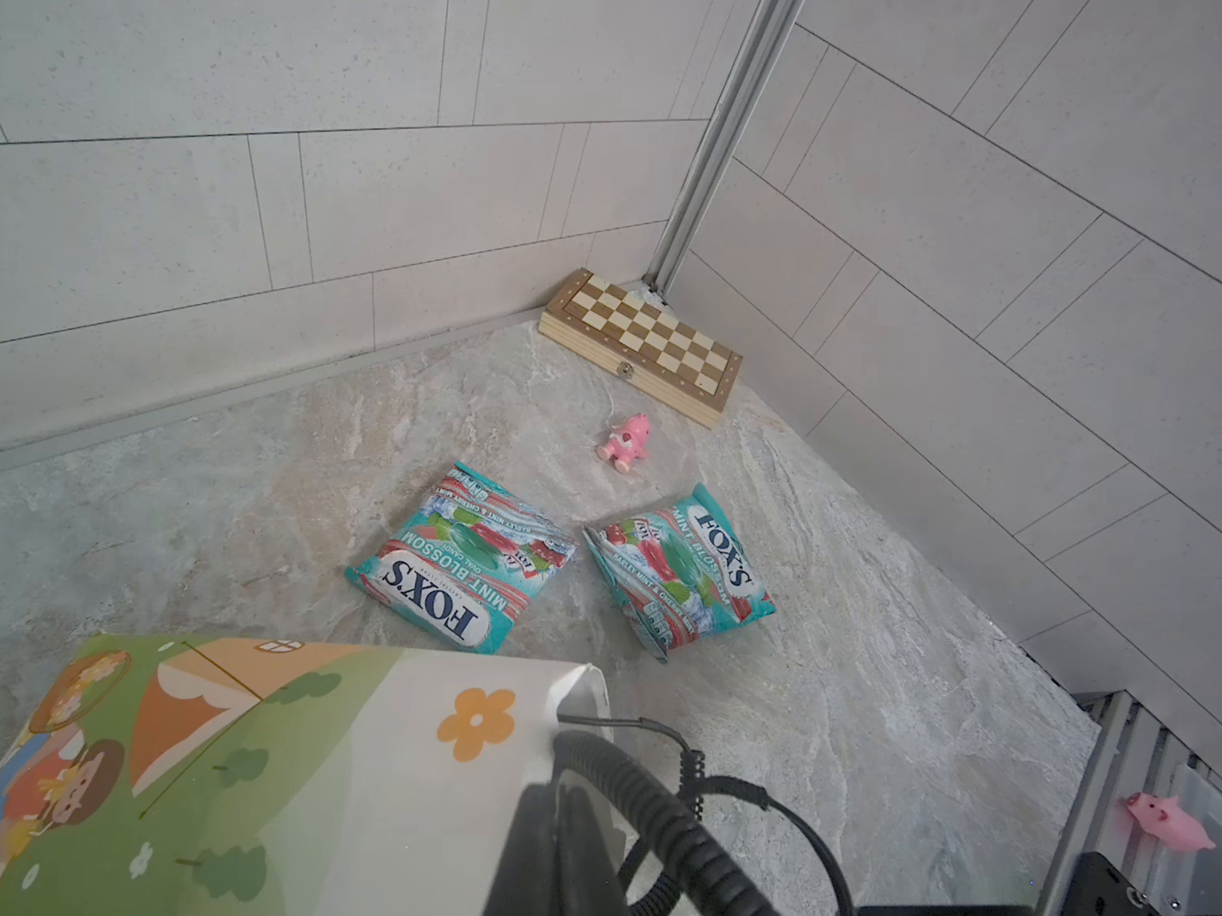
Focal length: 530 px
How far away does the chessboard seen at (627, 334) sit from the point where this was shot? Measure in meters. 0.661 m
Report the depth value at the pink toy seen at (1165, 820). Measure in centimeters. 47.8 cm
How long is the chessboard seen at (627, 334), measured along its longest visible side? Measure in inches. 9.6 in
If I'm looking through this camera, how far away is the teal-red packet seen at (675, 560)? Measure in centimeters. 48.3 cm
